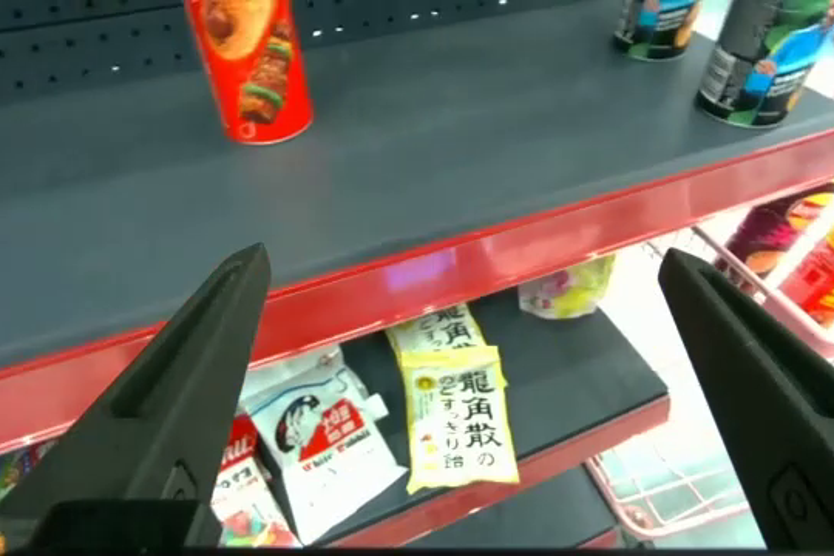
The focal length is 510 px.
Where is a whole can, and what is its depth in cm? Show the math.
Location: (243, 28)
Edge pixels: (209, 75), (302, 57)
Apparent size = √((302 − 209)² + (75 − 57)²) = 95 px
Real size ≈ 6.1 cm
Distance from the camera = focal length × real size ÷ apparent size = 510 × 6.1 ÷ 95 = 32.7 cm
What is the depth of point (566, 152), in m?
0.338
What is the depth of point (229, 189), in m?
0.324
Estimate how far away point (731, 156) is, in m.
0.340
